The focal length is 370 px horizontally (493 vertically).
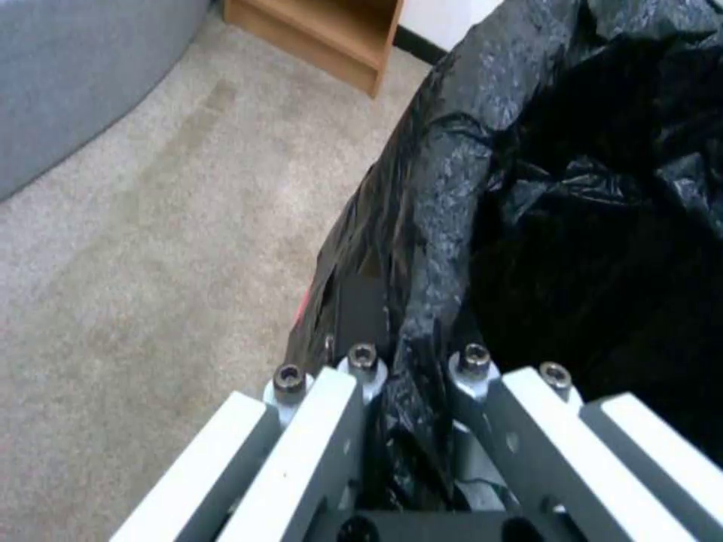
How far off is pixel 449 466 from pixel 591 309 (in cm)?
17.4

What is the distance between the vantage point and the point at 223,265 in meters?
0.519

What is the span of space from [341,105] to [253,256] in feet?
1.409

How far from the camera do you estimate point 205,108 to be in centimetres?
68.3

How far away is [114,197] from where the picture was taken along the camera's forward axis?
515mm

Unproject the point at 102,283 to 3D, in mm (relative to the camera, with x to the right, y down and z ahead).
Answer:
(-316, 13, 445)

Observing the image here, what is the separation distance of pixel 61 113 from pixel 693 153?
25.60 inches

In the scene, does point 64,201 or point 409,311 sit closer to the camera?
point 409,311

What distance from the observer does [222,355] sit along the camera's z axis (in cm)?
45.0

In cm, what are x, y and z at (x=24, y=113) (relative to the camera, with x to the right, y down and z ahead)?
(-40.6, -14.1, 44.0)

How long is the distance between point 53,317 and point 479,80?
1.592 feet

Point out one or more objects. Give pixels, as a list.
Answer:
- crinkly black bag [467, 196]

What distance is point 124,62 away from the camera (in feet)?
1.848

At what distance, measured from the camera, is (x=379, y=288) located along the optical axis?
11.2 cm

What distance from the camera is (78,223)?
0.476 m

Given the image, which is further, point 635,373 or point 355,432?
point 635,373

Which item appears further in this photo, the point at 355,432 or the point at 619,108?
the point at 619,108

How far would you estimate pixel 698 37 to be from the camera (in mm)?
151
